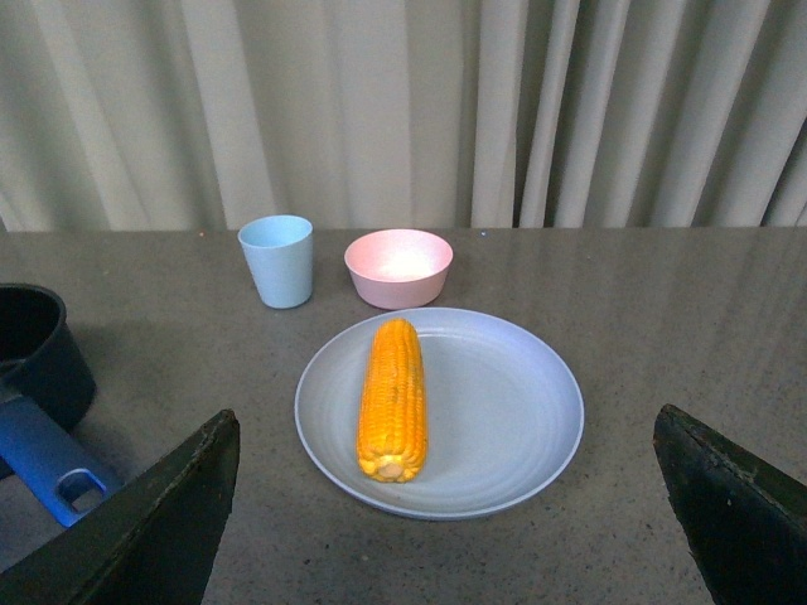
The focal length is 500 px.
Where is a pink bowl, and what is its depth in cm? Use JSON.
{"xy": [399, 265], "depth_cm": 59.9}
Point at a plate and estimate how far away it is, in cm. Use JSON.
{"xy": [502, 393], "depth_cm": 42.5}
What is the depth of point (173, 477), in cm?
7.7
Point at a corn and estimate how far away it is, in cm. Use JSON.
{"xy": [391, 435], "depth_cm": 33.7}
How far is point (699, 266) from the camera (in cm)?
61.3
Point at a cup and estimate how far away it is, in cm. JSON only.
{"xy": [279, 264], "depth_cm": 50.4}
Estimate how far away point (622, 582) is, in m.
0.30
